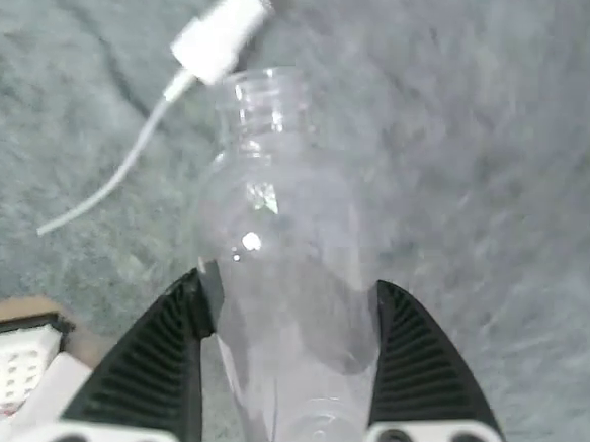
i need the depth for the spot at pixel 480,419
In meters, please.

0.080 m

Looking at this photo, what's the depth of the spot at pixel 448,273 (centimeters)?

24.3 cm

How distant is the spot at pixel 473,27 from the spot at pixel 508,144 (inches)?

2.3 in

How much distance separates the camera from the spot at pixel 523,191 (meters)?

0.229 m

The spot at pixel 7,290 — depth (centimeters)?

24.0 cm

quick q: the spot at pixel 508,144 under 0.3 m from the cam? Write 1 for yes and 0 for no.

1

